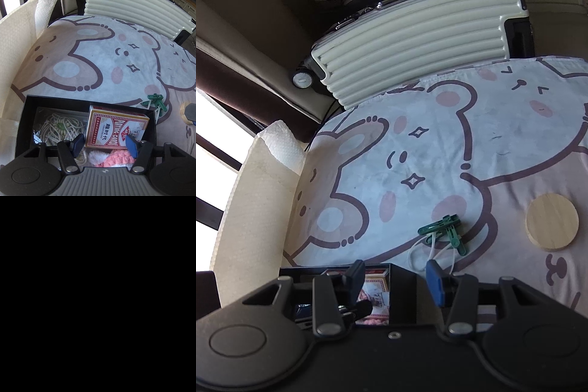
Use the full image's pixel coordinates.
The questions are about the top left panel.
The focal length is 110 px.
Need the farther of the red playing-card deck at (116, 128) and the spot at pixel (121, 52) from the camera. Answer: The spot at pixel (121, 52) is further.
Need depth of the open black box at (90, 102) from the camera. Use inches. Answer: Roughly 6.1 inches.
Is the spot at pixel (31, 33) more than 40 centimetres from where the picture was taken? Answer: no
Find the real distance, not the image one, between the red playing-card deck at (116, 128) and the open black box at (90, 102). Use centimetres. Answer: Looks like 4.9 centimetres.
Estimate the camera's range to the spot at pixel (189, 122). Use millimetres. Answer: Estimated at 221 millimetres.
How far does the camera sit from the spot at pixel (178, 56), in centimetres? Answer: About 35.6 centimetres.
